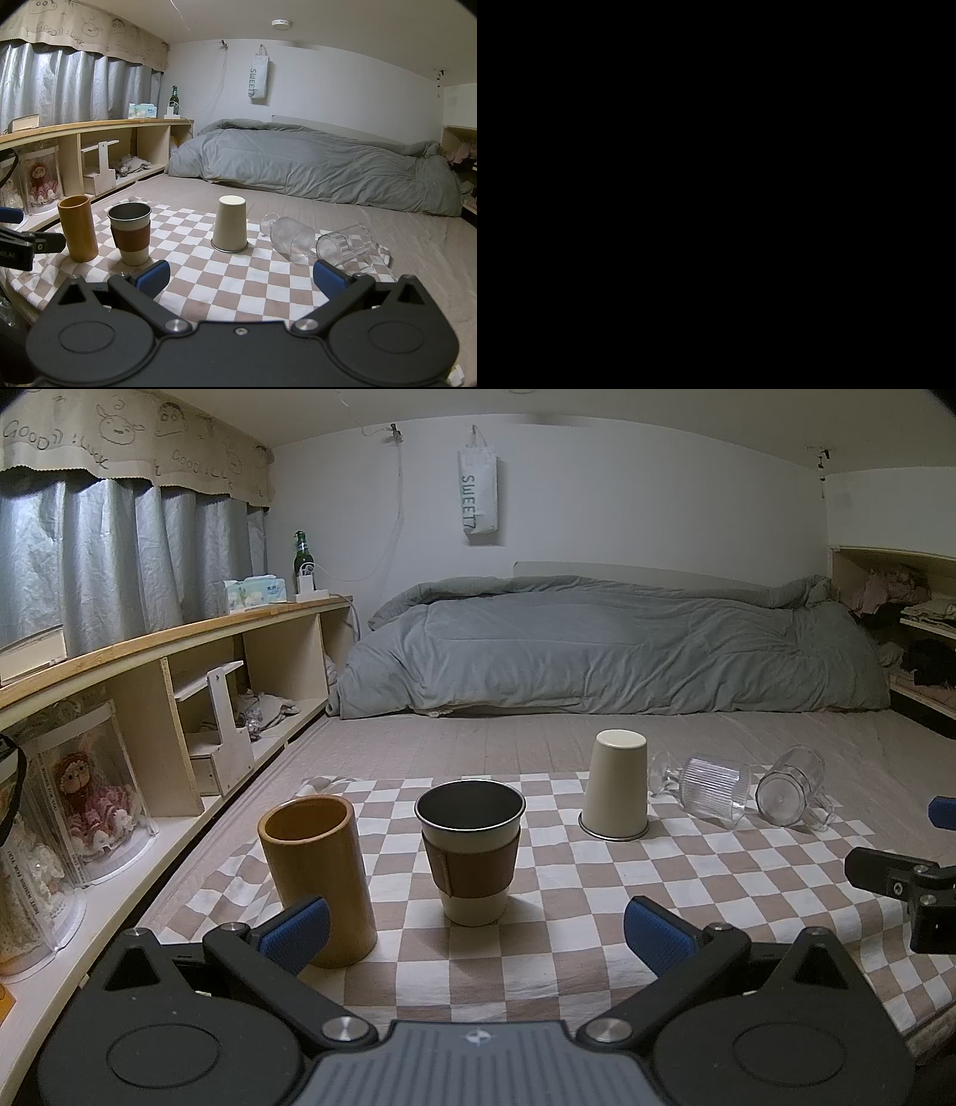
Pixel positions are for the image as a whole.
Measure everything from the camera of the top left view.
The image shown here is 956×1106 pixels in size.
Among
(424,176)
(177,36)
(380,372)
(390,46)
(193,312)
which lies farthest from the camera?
(177,36)

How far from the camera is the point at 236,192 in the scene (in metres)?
1.100

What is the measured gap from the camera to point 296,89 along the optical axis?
1325 millimetres

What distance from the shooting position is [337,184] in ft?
3.631

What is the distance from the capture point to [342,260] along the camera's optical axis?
1.341ft

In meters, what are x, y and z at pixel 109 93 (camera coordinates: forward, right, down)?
(1.005, -0.783, -0.664)

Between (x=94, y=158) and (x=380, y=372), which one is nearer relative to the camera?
(x=380, y=372)

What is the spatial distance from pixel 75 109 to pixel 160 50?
882 mm

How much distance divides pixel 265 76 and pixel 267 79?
96mm

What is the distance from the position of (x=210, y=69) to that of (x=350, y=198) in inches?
50.27

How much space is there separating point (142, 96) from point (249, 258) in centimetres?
140.6

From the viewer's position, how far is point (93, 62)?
78.0cm

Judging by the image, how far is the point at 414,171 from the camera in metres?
1.146

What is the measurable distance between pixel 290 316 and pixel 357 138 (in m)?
1.376

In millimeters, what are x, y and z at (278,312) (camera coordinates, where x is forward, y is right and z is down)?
(311, 53, 162)

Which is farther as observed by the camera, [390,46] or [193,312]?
[390,46]

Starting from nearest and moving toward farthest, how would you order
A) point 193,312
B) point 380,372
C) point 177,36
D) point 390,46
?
point 380,372 < point 193,312 < point 390,46 < point 177,36

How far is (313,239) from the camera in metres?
0.459

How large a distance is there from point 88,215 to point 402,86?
1881 millimetres

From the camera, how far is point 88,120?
35.24 inches

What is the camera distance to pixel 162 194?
920mm

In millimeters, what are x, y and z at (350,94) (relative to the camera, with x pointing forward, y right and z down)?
(1260, 732, -772)

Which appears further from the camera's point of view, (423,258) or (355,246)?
(423,258)
